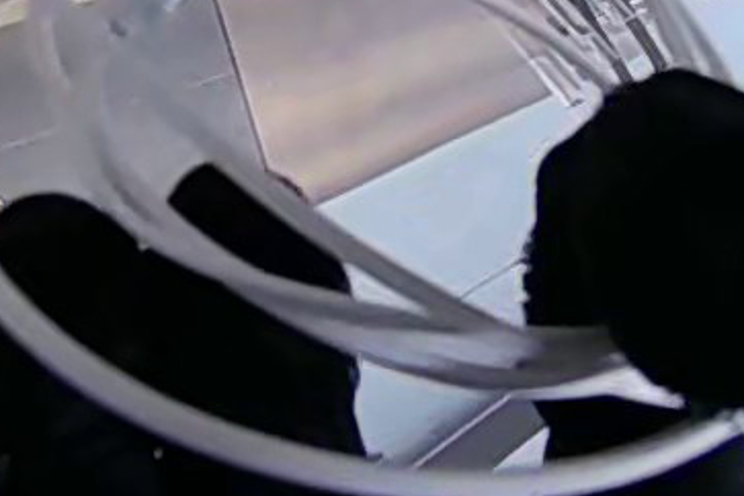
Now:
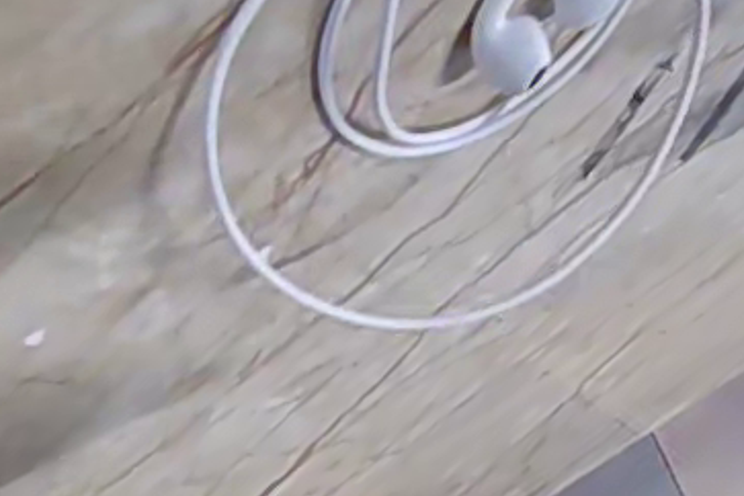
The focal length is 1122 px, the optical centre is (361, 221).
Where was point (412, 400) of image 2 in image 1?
out of view
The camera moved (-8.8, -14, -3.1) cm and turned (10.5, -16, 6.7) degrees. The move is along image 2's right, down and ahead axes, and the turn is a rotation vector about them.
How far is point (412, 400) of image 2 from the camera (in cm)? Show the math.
Match in image 1: out of view, so can't triangulate
Depth by eye ≈ 35.2 cm
